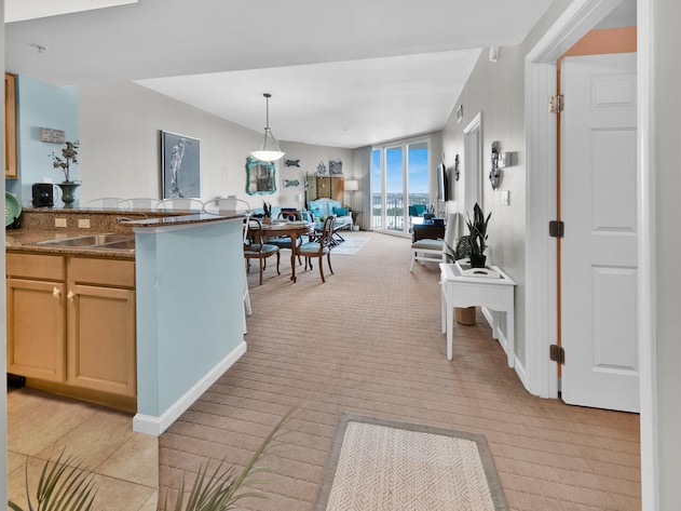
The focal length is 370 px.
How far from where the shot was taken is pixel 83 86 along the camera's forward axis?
13.7 feet

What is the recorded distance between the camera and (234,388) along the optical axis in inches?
88.7

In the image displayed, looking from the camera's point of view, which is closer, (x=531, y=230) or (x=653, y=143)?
(x=653, y=143)

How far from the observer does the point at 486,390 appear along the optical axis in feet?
7.37

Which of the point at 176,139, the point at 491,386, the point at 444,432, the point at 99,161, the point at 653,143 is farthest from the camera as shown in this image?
the point at 176,139

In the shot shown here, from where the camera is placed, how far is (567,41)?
1.82 m

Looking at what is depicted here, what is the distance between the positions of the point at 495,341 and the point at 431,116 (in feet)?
17.8

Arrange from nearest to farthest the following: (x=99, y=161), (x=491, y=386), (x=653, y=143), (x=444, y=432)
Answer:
(x=653, y=143), (x=444, y=432), (x=491, y=386), (x=99, y=161)

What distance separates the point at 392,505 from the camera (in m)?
1.40

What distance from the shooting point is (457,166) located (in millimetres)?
5837

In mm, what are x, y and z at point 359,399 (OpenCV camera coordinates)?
(113, 828, 2144)

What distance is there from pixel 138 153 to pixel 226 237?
139 inches

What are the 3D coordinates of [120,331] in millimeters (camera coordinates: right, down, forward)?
(-1115, 383, 1885)

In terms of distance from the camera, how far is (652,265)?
111cm

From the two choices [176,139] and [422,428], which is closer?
[422,428]

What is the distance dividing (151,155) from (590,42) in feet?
17.2

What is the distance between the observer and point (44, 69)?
3.28 metres

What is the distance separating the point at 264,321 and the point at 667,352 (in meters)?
2.94

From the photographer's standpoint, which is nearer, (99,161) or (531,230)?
(531,230)

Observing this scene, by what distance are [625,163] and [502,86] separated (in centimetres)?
123

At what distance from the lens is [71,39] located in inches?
107

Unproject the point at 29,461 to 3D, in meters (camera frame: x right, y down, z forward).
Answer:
(-1.37, 0.91, 1.65)

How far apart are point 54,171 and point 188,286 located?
2.83 m
